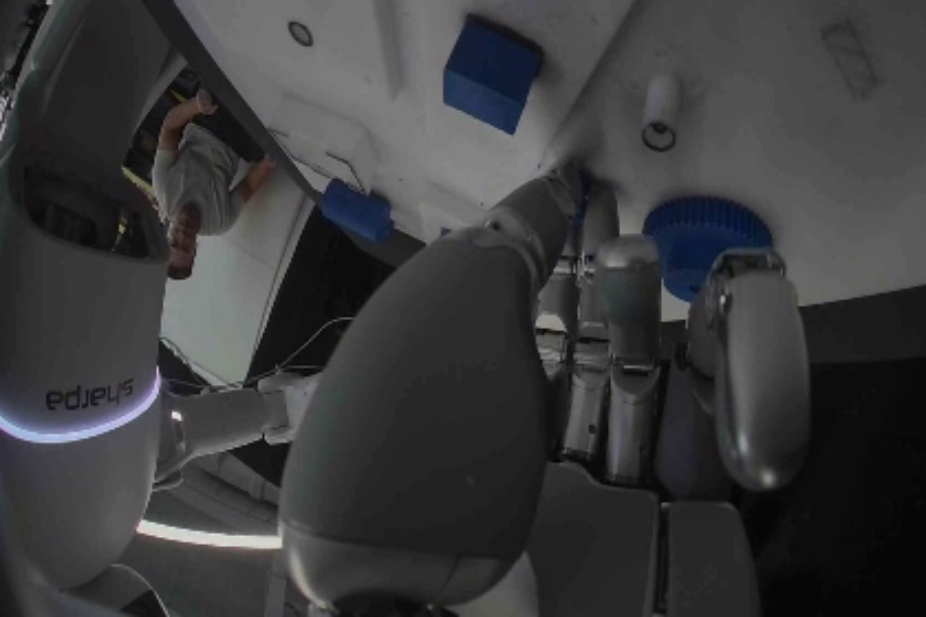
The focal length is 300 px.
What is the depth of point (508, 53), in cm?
6.8
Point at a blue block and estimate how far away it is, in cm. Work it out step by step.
Location: (490, 71)
Edges: (473, 115), (507, 34)
Size in the image = sqrt((507 - 473)^2 + (115 - 34)^2) = 88 px
Actual size ≈ 2.0 cm
Depth = focal length * actual size / size in the image = 300 * 2.0 / 88 = 6.8 cm
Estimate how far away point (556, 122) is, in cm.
9.2
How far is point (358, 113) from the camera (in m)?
0.144
